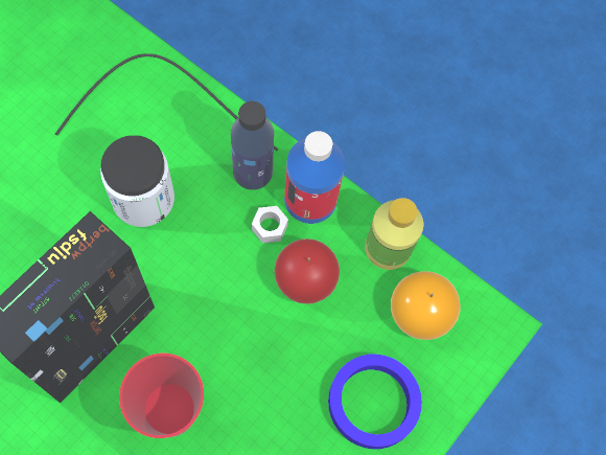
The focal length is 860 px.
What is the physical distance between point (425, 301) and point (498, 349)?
0.407 feet

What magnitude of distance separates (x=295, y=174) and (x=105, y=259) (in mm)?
251

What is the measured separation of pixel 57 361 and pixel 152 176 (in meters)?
0.228

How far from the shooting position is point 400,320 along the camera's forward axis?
975 millimetres

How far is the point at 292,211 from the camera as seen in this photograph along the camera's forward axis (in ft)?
3.453

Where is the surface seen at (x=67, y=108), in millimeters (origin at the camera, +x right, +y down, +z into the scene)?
(-305, -155, 1104)

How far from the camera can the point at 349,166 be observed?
182.9cm

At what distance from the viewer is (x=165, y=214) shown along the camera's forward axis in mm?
1045

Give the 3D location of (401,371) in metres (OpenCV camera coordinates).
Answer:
(0.110, 0.161, 0.977)

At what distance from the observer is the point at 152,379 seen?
0.949m

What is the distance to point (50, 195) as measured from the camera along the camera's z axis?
105.9 cm

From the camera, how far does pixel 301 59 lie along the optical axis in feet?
6.296

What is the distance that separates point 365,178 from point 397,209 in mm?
880

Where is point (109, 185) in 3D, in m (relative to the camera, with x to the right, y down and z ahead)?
(-0.218, -0.047, 0.962)

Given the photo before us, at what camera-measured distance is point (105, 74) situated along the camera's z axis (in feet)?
3.674

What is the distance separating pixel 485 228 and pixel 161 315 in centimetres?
95.5

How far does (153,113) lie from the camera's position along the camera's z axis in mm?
1107
